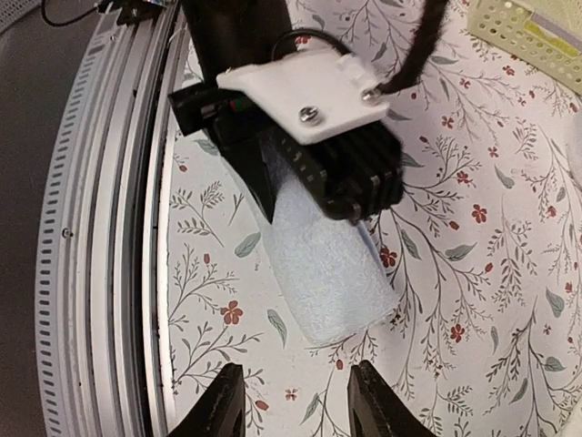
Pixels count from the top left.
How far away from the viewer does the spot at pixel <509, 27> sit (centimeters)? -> The depth is 25.1 cm.
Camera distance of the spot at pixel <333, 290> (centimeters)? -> 17.8 cm from the camera.
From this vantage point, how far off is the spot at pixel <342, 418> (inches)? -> The spot at pixel <342, 418> sits about 8.1 in away.
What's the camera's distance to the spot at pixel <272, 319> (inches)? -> Looks like 9.1 in.
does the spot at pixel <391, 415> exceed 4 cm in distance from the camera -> Yes
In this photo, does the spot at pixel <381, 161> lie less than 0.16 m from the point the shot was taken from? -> Yes
